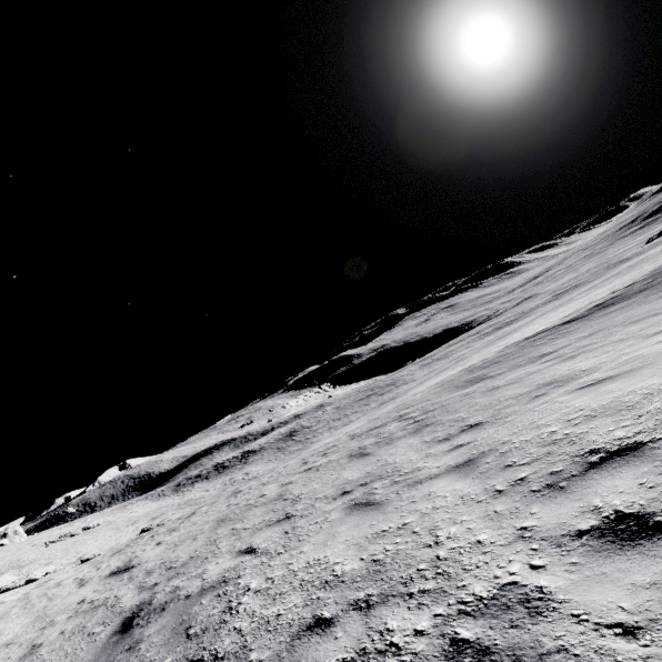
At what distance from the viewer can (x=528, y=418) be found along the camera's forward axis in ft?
18.4

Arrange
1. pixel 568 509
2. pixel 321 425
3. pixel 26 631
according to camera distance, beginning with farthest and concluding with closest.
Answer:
pixel 321 425, pixel 26 631, pixel 568 509

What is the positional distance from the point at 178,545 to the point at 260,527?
11.1 ft

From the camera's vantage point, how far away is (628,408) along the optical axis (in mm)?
3752

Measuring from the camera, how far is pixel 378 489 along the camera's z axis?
606 centimetres

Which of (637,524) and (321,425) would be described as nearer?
(637,524)

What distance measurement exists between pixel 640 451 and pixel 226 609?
439 centimetres

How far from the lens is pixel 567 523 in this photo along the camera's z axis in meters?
2.55

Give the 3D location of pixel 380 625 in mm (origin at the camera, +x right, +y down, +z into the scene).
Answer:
(333, 2010, 2423)

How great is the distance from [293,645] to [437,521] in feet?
5.67

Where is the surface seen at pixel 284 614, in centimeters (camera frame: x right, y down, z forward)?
(-42, 258, 321)

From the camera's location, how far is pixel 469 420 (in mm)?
7645

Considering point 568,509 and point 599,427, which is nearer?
point 568,509

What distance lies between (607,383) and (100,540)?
1709 inches

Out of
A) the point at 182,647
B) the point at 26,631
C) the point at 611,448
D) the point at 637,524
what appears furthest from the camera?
the point at 26,631

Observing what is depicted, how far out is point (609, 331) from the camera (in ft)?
33.1

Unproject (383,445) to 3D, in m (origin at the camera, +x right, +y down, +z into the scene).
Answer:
(1.35, 3.01, 9.23)

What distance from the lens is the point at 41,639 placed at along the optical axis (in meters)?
6.46

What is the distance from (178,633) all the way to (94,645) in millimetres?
2546

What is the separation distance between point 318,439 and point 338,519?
39.5m

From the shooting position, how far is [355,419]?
135 feet

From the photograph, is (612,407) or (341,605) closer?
(341,605)

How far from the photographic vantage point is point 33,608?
29.3 ft
